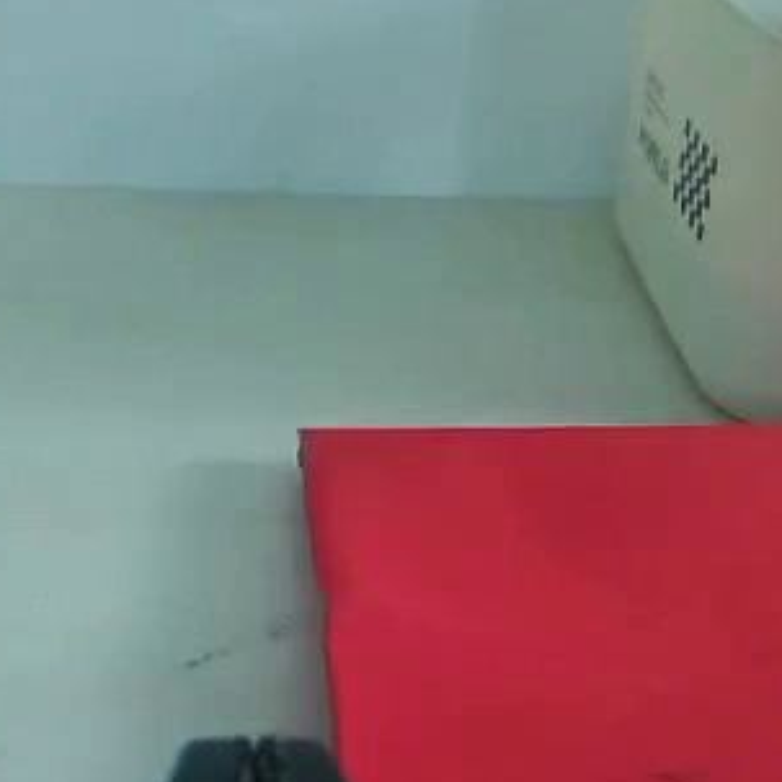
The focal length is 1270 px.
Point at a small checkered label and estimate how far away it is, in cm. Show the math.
Location: (700, 163)
Endpoints: (688, 226), (703, 134)
Span in the image = √((703 − 688)² + (226 − 134)²) = 93 px
Actual span ≈ 3.6 cm
Depth = focal length × actual span / span in the image = 1270 × 3.6 / 93 = 49.2 cm
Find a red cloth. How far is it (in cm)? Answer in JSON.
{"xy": [677, 729], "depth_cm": 34.8}
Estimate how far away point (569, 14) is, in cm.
62.3
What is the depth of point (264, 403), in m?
0.50
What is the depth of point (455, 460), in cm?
44.1
